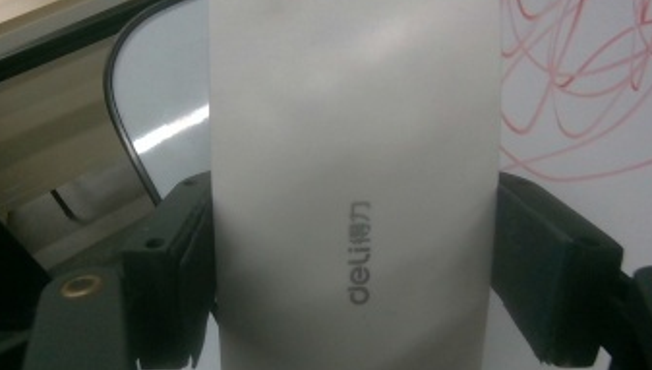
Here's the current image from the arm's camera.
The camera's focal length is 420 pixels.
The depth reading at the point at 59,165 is 133.3 centimetres.
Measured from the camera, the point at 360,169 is 8.6 centimetres away.
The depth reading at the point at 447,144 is 8.7 centimetres.
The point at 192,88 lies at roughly 15.9 centimetres from the camera.
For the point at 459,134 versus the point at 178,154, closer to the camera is the point at 459,134.
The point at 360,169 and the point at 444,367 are 4.9 centimetres apart.
